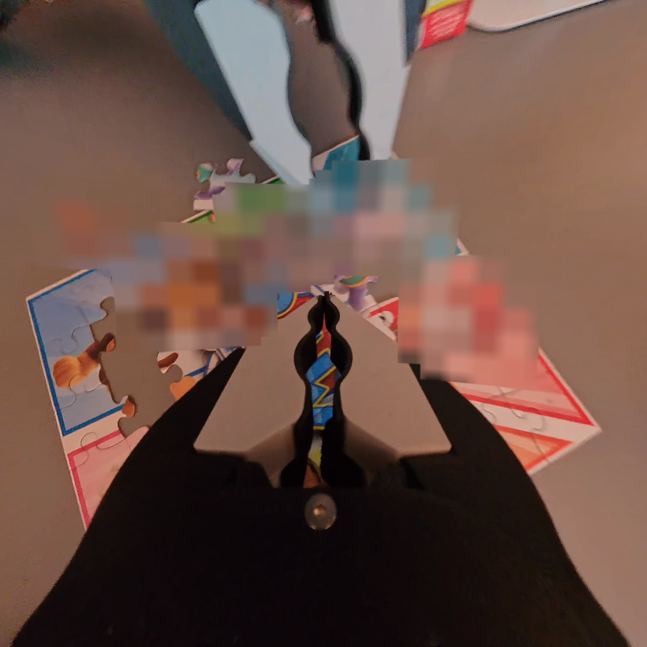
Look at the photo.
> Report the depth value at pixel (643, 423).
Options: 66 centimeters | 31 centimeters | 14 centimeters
14 centimeters
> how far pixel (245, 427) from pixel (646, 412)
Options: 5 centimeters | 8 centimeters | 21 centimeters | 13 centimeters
21 centimeters
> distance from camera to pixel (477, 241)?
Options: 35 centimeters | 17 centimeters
17 centimeters
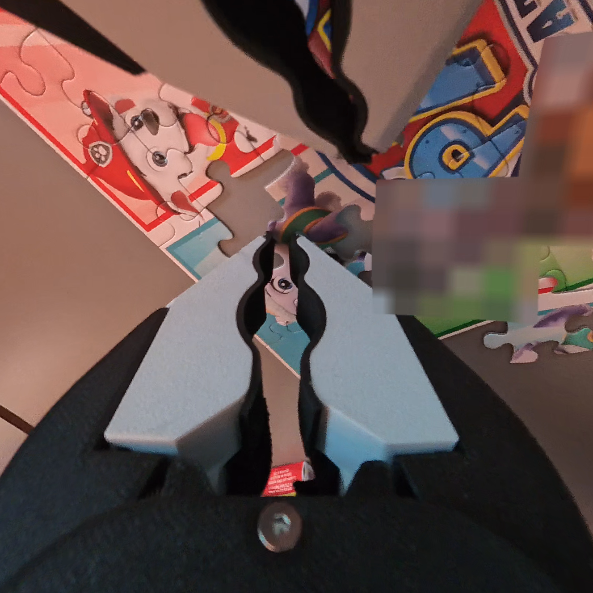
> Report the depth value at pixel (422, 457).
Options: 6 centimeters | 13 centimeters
6 centimeters
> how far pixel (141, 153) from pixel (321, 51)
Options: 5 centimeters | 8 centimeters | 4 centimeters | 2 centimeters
8 centimeters
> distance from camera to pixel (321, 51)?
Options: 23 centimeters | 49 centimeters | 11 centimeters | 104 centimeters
11 centimeters
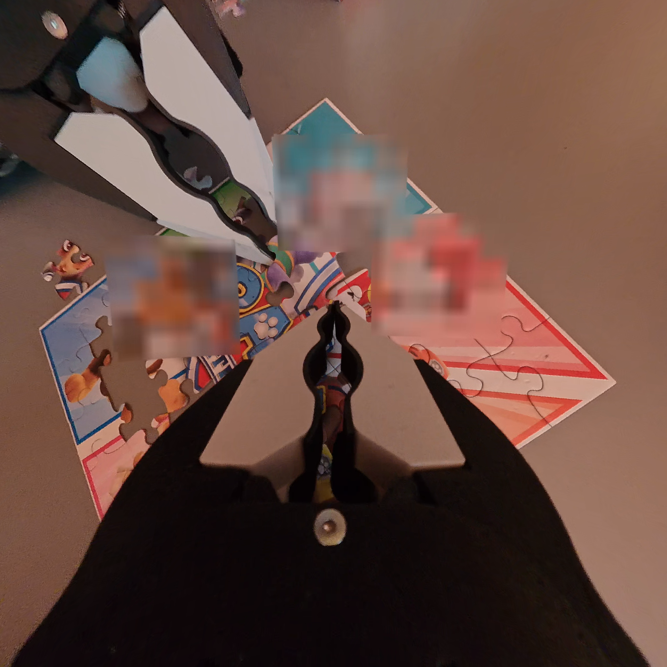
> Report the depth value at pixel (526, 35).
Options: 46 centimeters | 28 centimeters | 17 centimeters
17 centimeters
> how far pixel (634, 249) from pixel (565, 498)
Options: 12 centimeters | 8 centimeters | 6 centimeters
12 centimeters
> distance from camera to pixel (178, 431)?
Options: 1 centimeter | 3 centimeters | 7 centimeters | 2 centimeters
7 centimeters
